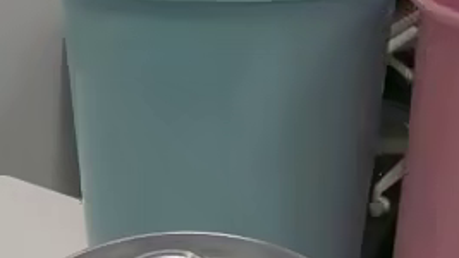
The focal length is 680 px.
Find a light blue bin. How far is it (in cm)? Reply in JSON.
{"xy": [248, 90], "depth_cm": 26.8}
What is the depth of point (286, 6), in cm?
25.3
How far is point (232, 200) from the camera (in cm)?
29.1
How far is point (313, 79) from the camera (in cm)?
27.2
